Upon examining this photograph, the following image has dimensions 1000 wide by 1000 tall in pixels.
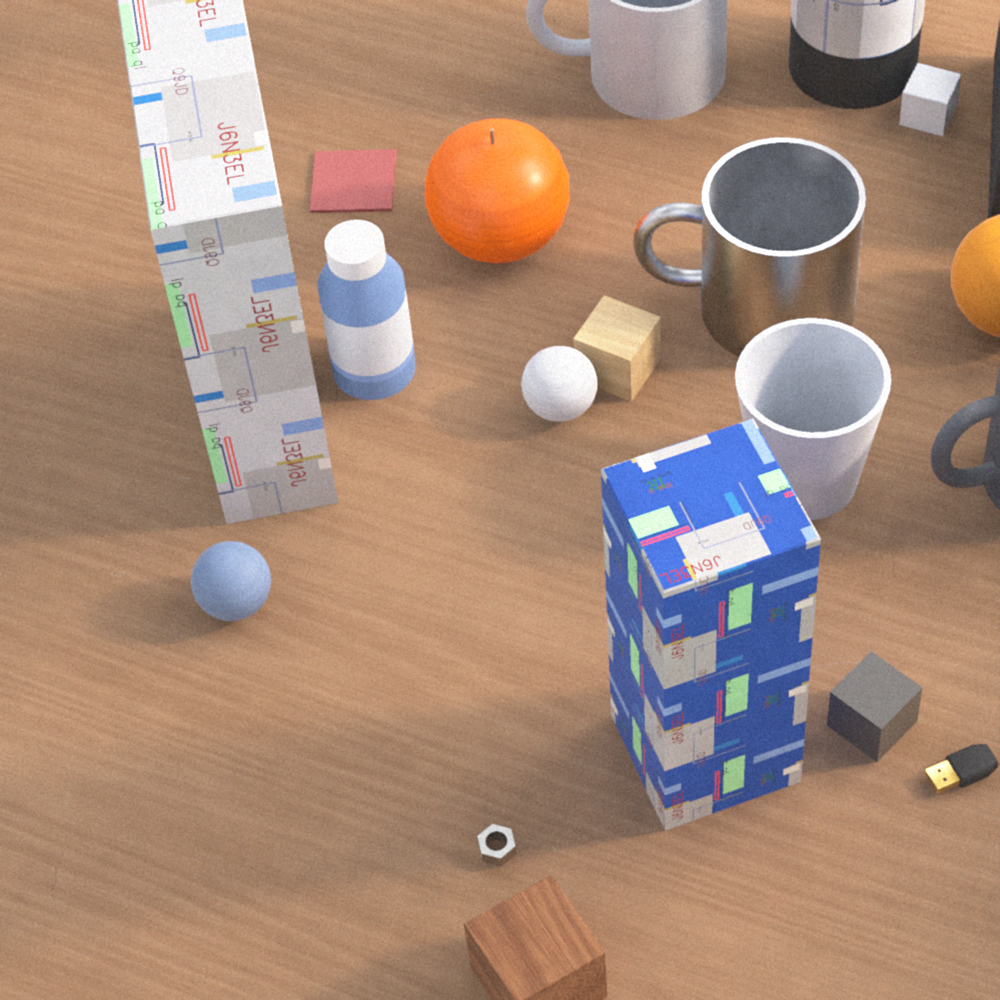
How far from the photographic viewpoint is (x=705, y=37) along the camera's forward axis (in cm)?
135.9

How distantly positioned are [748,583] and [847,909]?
0.20 m

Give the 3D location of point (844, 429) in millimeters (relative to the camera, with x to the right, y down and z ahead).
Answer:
(166, -34, 1149)

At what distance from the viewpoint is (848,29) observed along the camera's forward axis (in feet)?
4.41

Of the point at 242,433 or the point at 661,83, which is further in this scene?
the point at 661,83

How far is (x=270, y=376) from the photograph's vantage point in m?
1.16

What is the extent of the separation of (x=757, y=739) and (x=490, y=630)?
0.17 metres

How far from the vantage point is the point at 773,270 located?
122.2 centimetres

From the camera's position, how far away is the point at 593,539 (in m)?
1.22

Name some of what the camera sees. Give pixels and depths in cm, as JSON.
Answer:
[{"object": "cup", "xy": [815, 398], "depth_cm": 122.6}, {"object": "cube", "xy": [874, 706], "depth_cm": 111.7}]

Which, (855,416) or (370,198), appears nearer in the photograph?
(855,416)

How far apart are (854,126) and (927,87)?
48 mm

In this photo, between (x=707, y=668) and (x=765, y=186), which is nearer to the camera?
(x=707, y=668)

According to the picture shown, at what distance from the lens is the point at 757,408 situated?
1212mm

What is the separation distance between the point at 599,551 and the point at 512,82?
34.8 centimetres

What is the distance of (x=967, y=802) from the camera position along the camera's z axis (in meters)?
1.12

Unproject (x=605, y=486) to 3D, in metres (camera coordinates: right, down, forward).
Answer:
(0.044, -0.006, 1.001)

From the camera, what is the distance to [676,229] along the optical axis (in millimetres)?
1346
